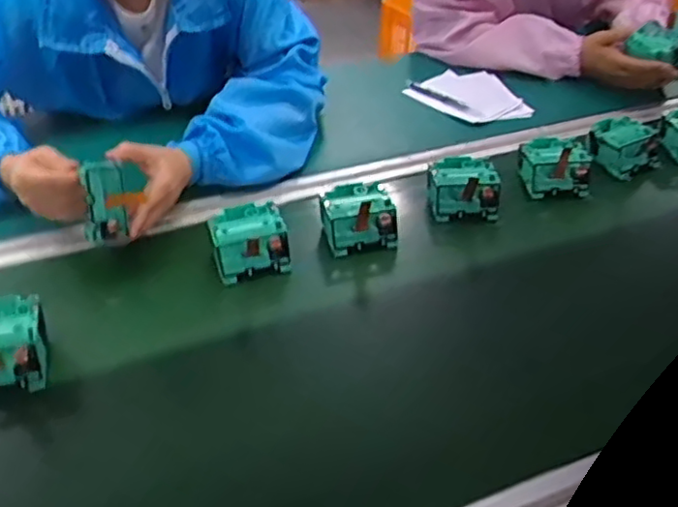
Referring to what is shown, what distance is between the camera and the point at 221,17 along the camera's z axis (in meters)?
0.80

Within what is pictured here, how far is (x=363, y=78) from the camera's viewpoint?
2.895ft

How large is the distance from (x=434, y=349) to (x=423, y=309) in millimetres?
42

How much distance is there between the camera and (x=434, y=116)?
2.919 ft

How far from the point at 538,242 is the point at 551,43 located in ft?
1.29

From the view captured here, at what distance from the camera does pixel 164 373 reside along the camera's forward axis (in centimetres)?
58.2

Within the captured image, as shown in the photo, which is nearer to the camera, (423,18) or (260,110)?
(260,110)

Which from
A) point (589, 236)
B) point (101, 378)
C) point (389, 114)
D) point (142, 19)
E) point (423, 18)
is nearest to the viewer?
point (101, 378)

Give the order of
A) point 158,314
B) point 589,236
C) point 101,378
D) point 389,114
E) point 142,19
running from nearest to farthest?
point 101,378
point 158,314
point 589,236
point 142,19
point 389,114

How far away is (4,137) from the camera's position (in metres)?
0.71

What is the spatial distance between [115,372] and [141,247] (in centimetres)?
16.5

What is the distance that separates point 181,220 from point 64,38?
27.2cm

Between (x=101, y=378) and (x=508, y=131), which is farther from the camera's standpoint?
(x=508, y=131)

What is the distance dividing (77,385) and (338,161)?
463 mm

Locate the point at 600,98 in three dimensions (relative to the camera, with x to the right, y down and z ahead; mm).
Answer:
(362, -216, 908)

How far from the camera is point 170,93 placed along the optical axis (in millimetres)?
856

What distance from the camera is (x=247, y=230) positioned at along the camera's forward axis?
660mm

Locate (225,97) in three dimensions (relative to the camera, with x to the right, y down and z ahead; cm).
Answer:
(-13.7, -18.8, 78.7)

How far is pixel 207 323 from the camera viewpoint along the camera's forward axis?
2.032 feet

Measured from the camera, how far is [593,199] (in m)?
0.76

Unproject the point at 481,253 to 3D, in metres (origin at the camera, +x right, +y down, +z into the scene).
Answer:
(0.152, -0.001, 0.695)

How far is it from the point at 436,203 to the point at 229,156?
241 mm

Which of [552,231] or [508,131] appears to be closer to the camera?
[552,231]
